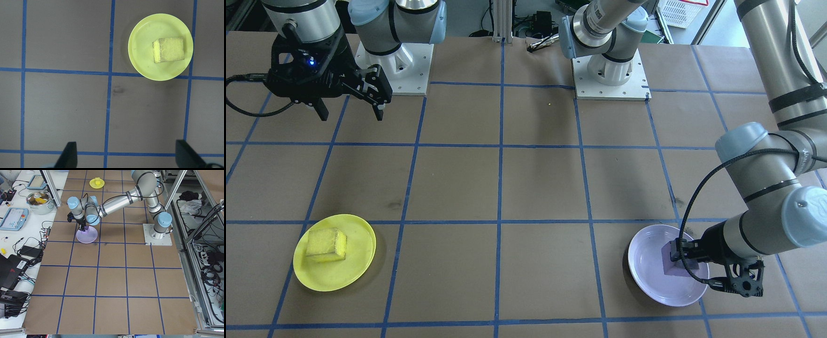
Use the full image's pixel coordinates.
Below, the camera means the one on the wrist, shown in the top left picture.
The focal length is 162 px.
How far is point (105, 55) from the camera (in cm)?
46.2
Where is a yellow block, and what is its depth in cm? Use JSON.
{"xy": [169, 50], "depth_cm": 40.7}
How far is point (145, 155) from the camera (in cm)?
49.1
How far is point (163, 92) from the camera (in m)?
0.479
